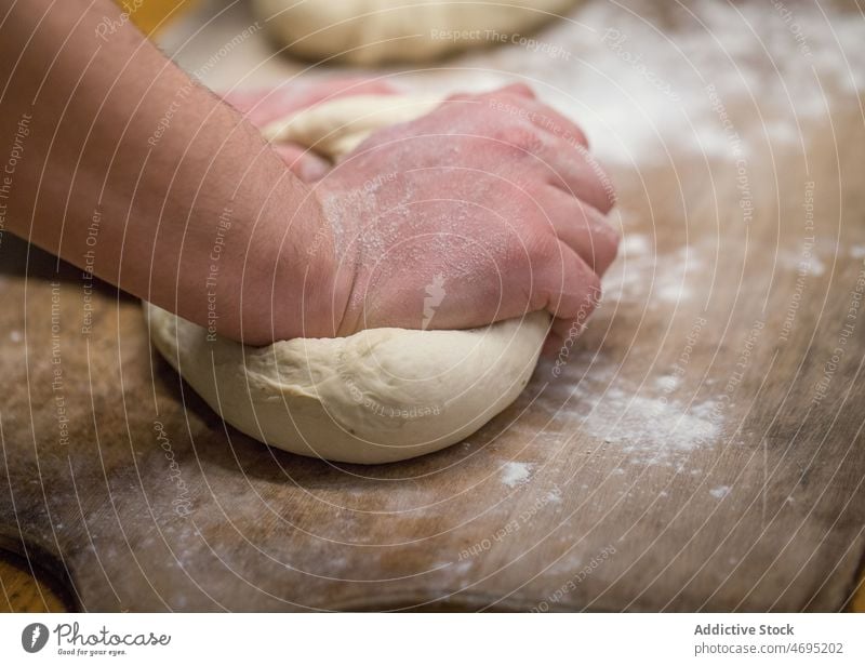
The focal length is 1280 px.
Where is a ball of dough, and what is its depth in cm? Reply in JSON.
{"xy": [362, 365], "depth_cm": 50.0}
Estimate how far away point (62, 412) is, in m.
0.554
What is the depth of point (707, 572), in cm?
49.1
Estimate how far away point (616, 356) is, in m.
0.576
